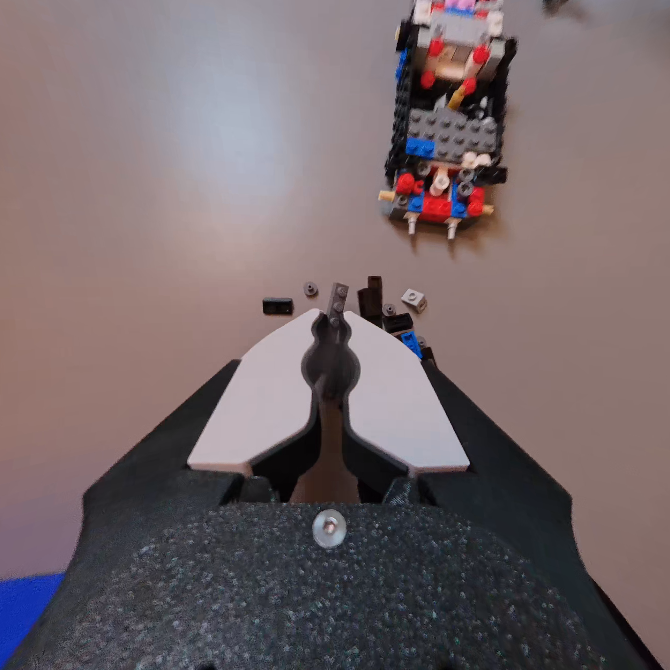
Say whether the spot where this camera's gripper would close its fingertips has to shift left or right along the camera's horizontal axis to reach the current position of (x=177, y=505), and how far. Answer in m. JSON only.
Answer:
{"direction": "left", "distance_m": 0.030}

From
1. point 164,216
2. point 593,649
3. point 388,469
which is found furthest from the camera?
point 164,216

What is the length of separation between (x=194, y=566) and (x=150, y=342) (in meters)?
0.142

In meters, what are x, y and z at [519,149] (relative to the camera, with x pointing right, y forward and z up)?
(0.114, 0.174, 0.115)

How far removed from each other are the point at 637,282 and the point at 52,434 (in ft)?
1.148

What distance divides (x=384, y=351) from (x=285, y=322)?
0.079 m

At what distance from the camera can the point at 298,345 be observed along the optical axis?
0.333 ft

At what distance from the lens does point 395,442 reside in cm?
6.8

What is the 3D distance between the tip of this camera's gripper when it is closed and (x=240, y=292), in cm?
5.8

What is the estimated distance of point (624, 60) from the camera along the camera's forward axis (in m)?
0.180

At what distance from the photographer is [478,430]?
7.2 centimetres

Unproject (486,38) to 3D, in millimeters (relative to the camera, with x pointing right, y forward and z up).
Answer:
(80, 148, 156)

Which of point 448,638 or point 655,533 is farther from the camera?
point 655,533

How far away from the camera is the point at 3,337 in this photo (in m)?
0.152

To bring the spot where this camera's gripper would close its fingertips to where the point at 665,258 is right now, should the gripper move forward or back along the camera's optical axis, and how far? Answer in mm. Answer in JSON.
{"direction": "forward", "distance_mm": 32}

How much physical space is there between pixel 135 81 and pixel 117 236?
9.1cm

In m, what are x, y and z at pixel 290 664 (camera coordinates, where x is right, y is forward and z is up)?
(-0.006, 0.036, -0.042)

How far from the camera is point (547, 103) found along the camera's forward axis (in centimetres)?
17.6

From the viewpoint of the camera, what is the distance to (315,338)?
0.106 metres

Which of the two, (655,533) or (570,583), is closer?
(570,583)

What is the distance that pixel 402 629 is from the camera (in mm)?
39

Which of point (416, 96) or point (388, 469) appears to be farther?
point (416, 96)

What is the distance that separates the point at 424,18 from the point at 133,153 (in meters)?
0.176

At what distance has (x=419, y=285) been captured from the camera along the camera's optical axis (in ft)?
0.548

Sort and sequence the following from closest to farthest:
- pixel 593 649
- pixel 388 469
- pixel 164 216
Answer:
pixel 593 649 < pixel 388 469 < pixel 164 216

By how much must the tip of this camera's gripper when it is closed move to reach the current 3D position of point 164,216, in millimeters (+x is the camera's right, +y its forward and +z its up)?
(-96, 17, 58)

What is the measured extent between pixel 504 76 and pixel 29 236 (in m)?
0.271
